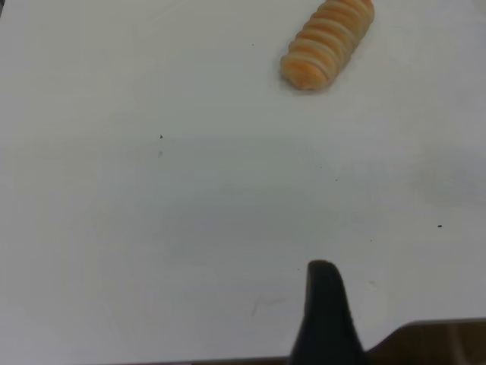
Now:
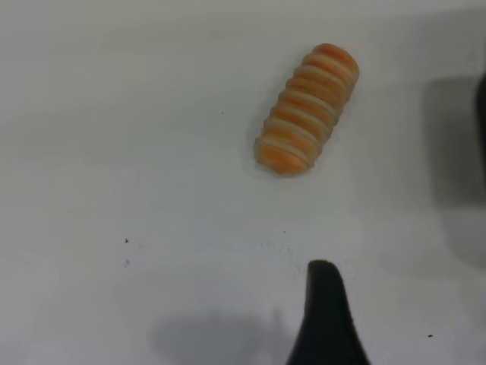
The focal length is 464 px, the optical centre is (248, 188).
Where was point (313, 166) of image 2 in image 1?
[332, 81]
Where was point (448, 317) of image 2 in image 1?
[457, 213]
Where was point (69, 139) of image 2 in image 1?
[118, 58]
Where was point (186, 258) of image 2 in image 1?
[213, 153]
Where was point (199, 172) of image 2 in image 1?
[229, 88]
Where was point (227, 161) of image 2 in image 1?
[255, 81]
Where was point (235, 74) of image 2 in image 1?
[265, 16]
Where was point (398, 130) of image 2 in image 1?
[410, 63]
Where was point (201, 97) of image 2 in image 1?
[235, 32]
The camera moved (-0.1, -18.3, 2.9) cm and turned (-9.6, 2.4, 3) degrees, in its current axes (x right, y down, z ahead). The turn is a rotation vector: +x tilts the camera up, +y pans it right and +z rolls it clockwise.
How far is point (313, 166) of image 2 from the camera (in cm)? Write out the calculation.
Match in image 1: (332, 81)
Lens distortion: small
With the camera's turn undone = (332, 81) rotated by (9.6, -2.4, -3) degrees = (308, -8)
Parallax in y = -8 - 166 = -174 px
Pixels from centre = -8 - 188 = -196 px
Depth = (focal length × move down - pixels from centre × move ahead) / parallax = (464 × (-18.3) - (-196) × 2.9) / (-174) = (-8491.2 - (-568.4)) / (-174) = -7922.8 / (-174) = 45.5 cm
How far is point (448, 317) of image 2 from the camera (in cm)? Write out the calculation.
Match in image 1: (457, 213)
Lens distortion: small
With the camera's turn undone = (457, 213) rotated by (9.6, -2.4, -3) degrees = (434, 125)
Parallax in y = 125 - 317 = -192 px
Pixels from centre = 125 - 188 = -63 px
Depth = (focal length × move down - pixels from centre × move ahead) / parallax = (464 × (-18.3) - (-63) × 2.9) / (-192) = (-8491.2 - (-182.7)) / (-192) = -8308.5 / (-192) = 43.3 cm
